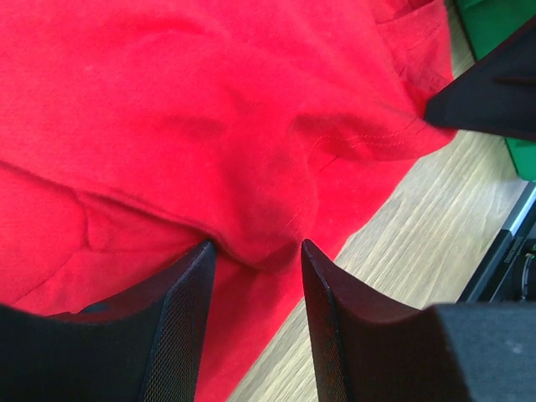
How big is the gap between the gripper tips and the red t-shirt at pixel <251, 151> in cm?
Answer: 4.3
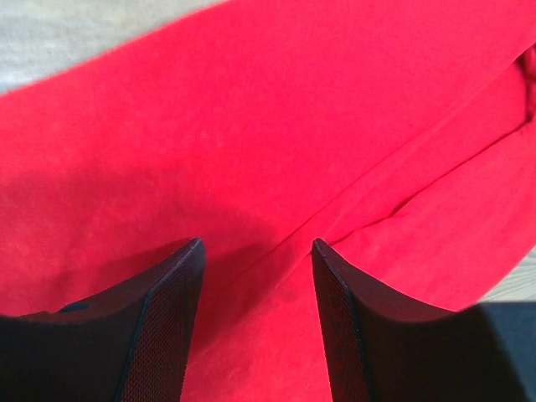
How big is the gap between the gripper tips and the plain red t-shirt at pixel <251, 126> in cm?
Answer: 6.0
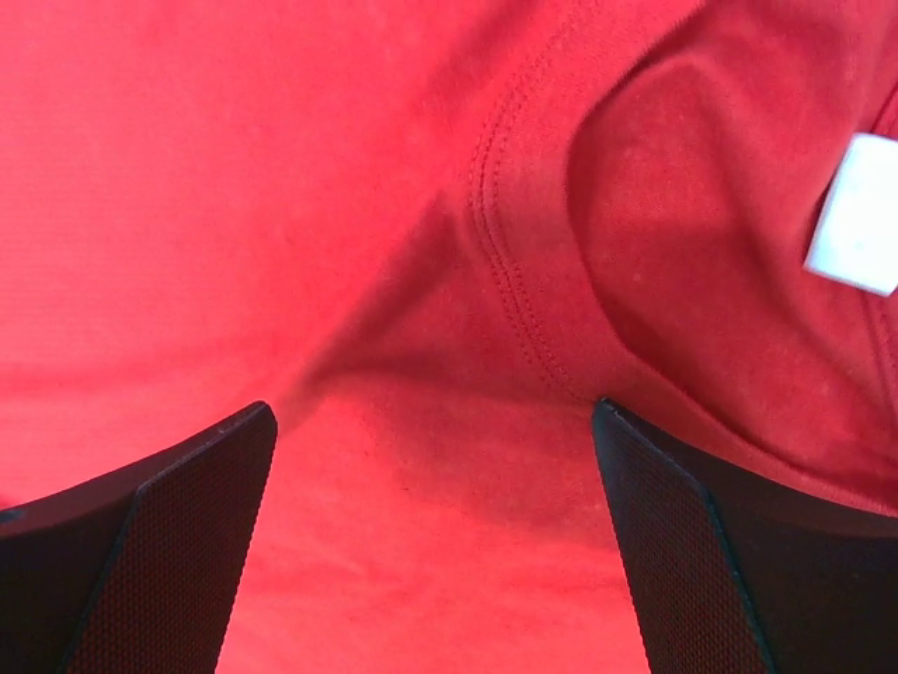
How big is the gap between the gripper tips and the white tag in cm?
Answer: 10.6
